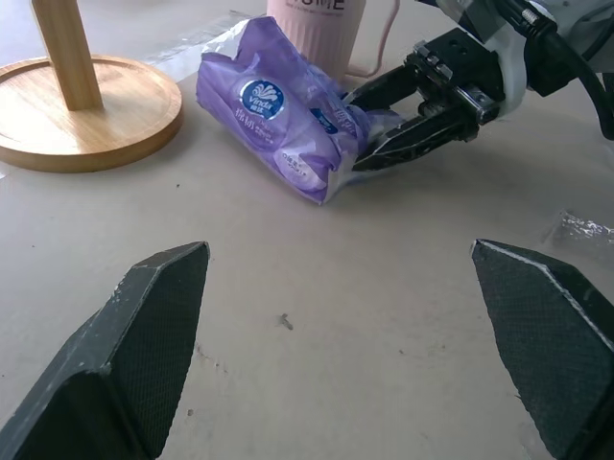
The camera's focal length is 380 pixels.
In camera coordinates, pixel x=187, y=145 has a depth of 25.4 cm.
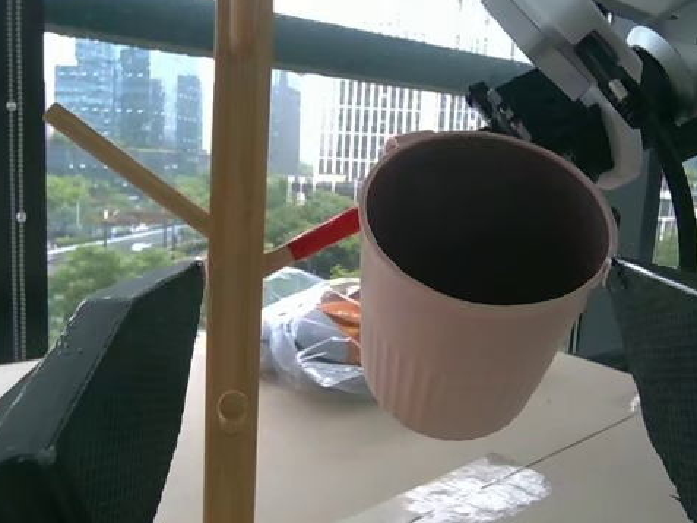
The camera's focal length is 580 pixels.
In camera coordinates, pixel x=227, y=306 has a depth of 19.4 cm.
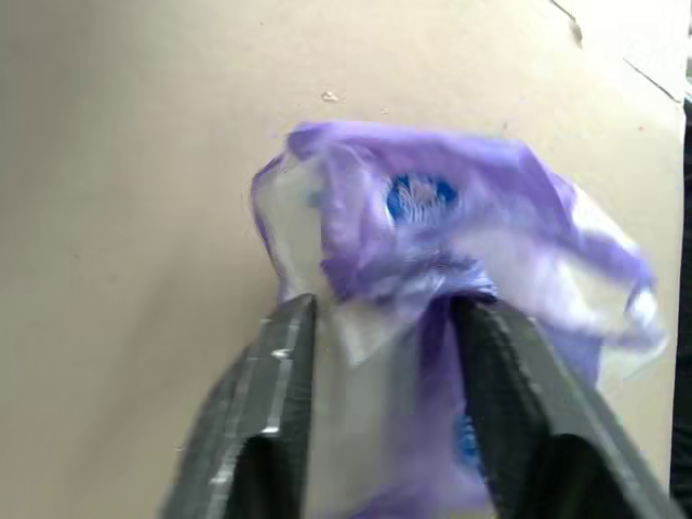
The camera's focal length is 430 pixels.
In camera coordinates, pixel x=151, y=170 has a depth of 13.3 cm.
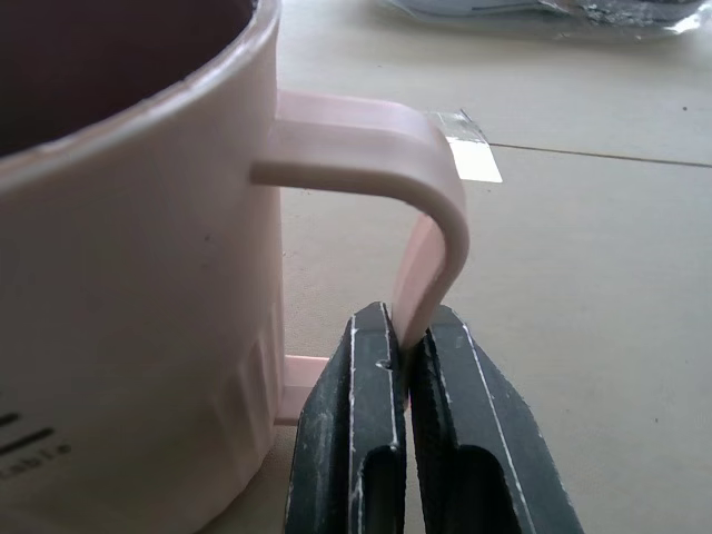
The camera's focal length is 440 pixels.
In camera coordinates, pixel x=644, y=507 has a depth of 10.6 cm.
